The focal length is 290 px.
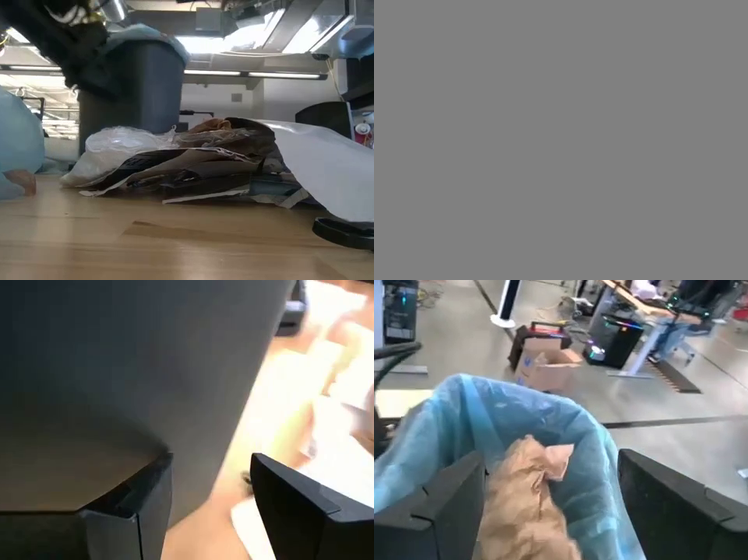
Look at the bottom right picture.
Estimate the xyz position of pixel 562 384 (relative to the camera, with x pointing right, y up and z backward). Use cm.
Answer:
(0.8, 32.6, -263.3)

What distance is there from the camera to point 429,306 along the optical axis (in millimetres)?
3017

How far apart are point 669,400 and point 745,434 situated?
2.762 ft

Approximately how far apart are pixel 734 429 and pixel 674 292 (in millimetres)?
1593

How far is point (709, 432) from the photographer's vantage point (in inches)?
118.85

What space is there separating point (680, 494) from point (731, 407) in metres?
4.09

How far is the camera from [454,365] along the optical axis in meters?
2.39

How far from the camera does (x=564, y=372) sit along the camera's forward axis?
2543 mm

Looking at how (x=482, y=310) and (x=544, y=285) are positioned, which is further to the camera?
(x=544, y=285)

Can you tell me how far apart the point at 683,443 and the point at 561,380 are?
4.037 ft

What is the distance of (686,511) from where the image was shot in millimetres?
73

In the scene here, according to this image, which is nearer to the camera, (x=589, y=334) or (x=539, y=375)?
(x=539, y=375)

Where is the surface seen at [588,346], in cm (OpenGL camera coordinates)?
(30.1, 85.6, -339.4)

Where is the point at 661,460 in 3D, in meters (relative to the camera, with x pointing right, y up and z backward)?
(0.791, -0.320, -2.410)

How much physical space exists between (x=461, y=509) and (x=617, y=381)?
3.22 metres

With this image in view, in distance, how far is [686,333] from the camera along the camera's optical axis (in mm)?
3613

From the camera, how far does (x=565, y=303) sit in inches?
168.42

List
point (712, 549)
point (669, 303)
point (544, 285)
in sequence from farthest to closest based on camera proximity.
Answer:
point (544, 285), point (669, 303), point (712, 549)

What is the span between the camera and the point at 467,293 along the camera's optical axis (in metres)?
3.62

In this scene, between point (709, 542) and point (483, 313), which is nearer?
point (709, 542)

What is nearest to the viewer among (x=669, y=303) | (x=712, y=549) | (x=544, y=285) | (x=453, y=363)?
(x=712, y=549)

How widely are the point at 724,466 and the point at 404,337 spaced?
2950 millimetres

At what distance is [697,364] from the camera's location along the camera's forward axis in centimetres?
438.2
